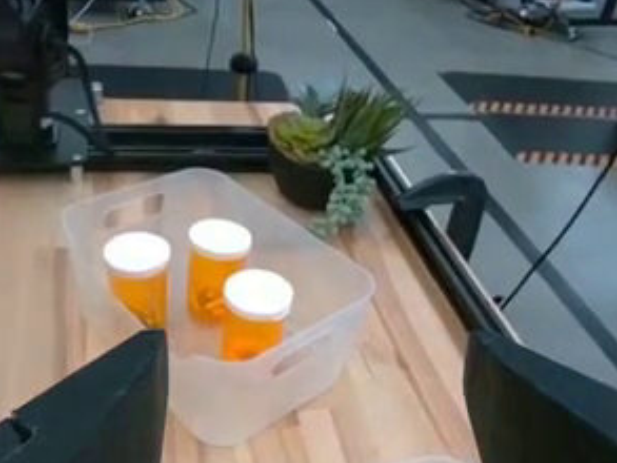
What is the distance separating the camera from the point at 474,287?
58.5 cm

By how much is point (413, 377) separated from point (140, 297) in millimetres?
206

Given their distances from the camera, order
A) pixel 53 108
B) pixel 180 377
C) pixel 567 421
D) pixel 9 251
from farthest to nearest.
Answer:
pixel 53 108
pixel 9 251
pixel 180 377
pixel 567 421

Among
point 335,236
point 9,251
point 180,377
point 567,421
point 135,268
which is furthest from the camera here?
point 335,236

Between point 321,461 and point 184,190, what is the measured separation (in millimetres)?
239

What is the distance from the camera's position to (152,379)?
90 mm

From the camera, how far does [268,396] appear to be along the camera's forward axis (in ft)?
1.370

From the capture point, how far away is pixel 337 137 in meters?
0.647

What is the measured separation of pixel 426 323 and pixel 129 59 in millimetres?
2900

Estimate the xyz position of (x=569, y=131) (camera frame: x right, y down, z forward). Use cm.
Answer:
(116.6, -44.9, 316.7)

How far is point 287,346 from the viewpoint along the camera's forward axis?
400mm

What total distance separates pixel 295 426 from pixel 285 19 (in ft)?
12.681

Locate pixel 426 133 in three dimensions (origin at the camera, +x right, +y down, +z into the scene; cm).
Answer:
(48.9, -41.1, 293.0)

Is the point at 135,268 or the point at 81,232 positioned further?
the point at 81,232

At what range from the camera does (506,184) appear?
8.634 feet

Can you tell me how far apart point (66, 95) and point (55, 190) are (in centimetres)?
14.6

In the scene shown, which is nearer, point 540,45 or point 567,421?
point 567,421

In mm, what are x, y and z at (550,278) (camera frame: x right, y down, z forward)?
(741, 147, 2162)

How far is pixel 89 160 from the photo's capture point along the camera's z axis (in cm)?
67.2

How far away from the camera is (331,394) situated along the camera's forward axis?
477 mm

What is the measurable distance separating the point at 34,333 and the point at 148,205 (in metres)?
0.130

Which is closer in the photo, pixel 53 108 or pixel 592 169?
pixel 53 108

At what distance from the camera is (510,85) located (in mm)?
3586
